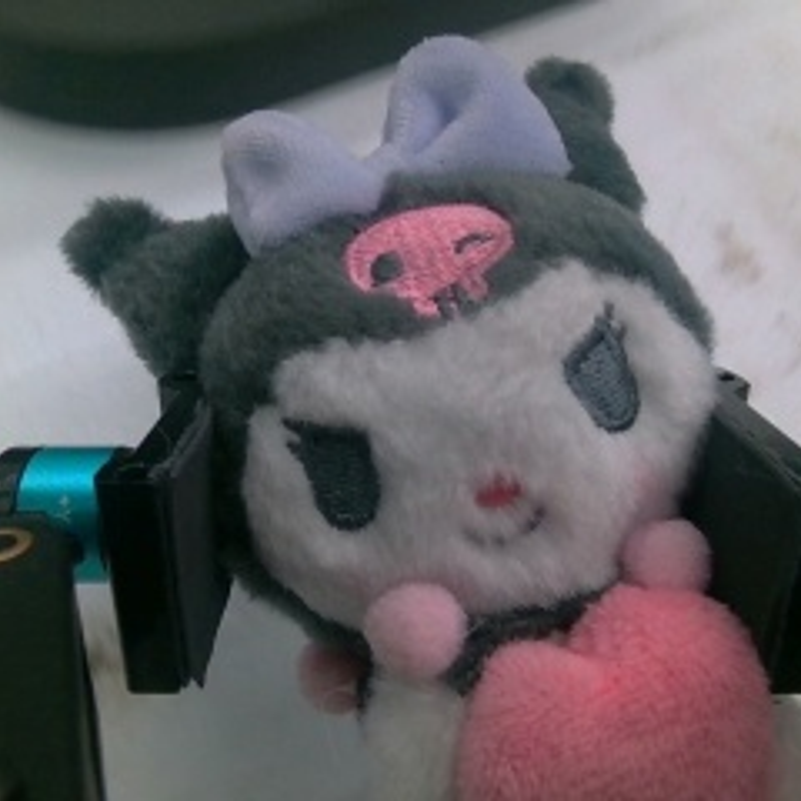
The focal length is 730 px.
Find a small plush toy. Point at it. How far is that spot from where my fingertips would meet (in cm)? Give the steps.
Where the fingertips would meet: pixel (442, 448), depth ≈ 11.4 cm
Small plush toy: pixel (432, 322), depth ≈ 8.2 cm
Ahead = object depth - fingertip depth = 8.2 - 11.4 = -3.2 cm
Right of the fingertips ≈ -0.4 cm
Down from the fingertips ≈ -1.6 cm
Distance = sqrt(ahead^2 + right^2 + down^2) = sqrt((-3.2)^2 + (-0.4)^2 + (-1.6)^2) = 3.6 cm
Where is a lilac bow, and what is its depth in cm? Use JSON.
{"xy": [465, 115], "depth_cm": 9.7}
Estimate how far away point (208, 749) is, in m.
0.136
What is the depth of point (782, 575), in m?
0.073
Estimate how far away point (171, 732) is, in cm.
13.7
